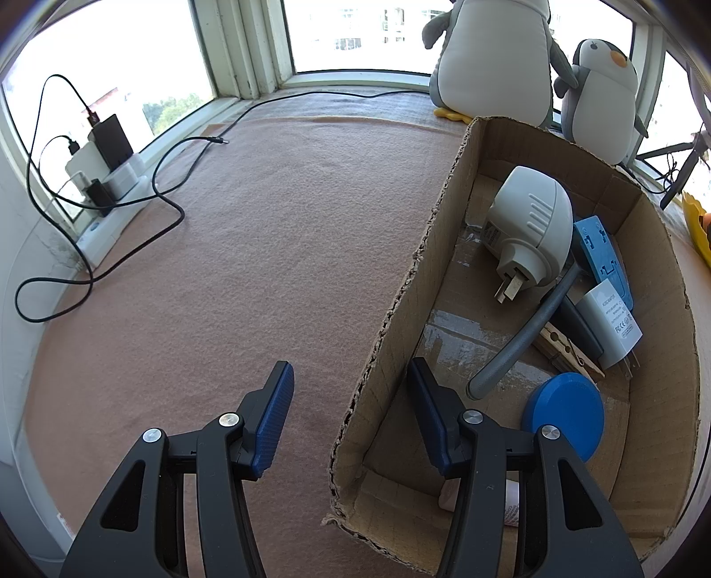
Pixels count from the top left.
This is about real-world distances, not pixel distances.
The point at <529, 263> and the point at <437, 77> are 315 mm apart.
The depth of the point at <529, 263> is 114 mm.
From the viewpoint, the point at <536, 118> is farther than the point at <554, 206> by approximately 134 mm.
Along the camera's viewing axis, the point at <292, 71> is 400 mm out.
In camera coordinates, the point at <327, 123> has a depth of 287 mm.
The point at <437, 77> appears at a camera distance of 264 mm.
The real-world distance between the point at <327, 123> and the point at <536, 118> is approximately 279 mm.
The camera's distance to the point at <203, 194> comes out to 229 mm.
